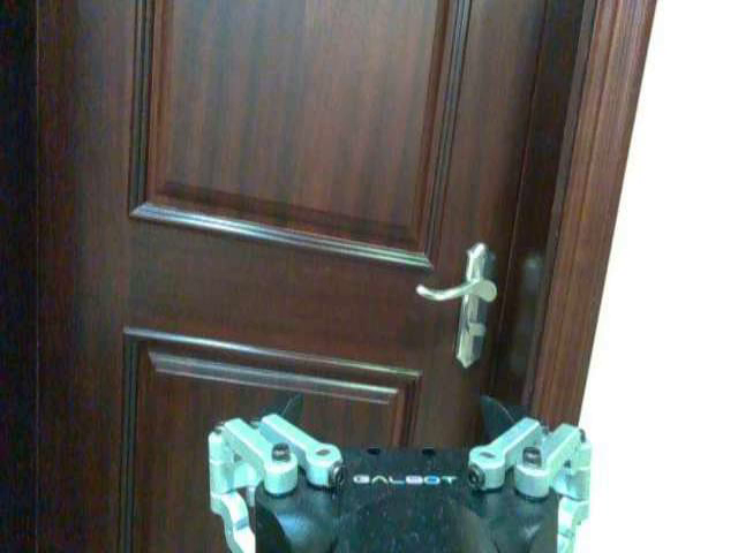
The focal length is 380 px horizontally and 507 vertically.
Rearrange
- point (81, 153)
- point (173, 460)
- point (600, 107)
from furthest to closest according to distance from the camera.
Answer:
point (173, 460) > point (81, 153) > point (600, 107)

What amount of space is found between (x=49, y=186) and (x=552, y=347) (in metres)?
0.725

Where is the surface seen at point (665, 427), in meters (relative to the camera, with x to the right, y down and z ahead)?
(0.430, 0.168, 0.559)

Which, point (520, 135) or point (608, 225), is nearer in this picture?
point (608, 225)

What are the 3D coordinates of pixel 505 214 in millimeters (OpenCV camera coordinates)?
(203, -75, 592)

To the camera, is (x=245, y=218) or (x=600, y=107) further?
(x=245, y=218)

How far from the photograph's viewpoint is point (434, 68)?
55.7 centimetres

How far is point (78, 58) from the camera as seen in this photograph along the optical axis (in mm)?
514

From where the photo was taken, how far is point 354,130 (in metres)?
0.561

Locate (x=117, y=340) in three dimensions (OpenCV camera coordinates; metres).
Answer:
(-0.397, 0.072, 0.569)

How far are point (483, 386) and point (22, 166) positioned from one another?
2.319 feet

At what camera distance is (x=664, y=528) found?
1.898 ft

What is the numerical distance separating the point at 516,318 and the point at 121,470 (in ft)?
2.125

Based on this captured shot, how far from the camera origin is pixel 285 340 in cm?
58.8

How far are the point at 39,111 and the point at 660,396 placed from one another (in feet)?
3.060

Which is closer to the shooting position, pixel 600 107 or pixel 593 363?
pixel 600 107

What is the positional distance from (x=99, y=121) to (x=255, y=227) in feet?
0.788

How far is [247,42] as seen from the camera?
1.756 feet

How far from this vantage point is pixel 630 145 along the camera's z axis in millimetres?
477

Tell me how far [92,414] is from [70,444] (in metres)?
0.052

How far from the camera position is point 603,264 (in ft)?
1.617

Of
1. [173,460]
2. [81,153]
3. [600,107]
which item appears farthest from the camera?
[173,460]

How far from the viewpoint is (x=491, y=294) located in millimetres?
568
